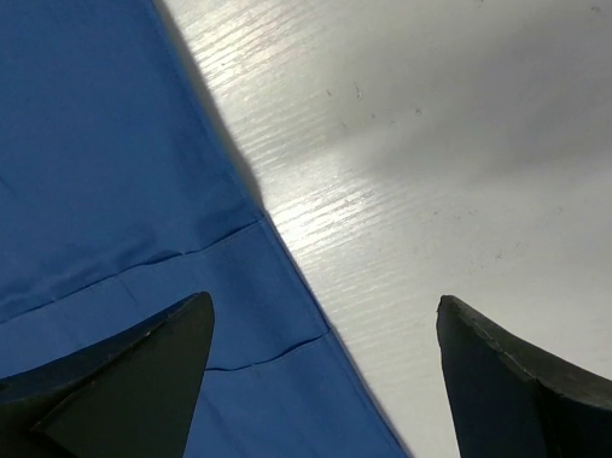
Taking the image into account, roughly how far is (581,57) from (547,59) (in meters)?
0.011

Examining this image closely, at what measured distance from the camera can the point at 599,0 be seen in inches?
5.88

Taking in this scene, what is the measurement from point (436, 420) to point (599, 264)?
0.114 meters

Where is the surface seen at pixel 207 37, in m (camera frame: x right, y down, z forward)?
(-0.036, -0.070, 0.180)

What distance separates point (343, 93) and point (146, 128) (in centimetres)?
8.2

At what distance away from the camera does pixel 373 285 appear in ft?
0.695

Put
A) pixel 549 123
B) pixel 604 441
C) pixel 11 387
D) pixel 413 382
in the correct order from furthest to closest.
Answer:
1. pixel 413 382
2. pixel 549 123
3. pixel 11 387
4. pixel 604 441

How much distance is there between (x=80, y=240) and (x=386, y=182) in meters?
0.146

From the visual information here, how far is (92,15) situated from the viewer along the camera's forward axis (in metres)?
0.183

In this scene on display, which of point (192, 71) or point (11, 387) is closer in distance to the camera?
point (11, 387)

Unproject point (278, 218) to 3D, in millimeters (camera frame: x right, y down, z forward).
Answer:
(-12, -4, 207)

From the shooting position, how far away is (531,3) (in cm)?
15.4

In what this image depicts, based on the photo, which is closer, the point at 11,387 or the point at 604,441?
the point at 604,441

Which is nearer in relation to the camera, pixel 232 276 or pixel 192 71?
pixel 192 71

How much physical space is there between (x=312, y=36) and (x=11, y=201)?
159 millimetres

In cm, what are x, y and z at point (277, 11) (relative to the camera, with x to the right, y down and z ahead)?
(-1.0, -7.7, 17.1)

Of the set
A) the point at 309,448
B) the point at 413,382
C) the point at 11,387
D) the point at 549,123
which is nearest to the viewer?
the point at 11,387

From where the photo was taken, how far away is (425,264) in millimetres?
203

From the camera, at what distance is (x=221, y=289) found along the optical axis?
0.226 m

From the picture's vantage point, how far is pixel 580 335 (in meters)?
0.203

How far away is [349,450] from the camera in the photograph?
25.9 cm

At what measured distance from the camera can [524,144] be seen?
0.567 feet
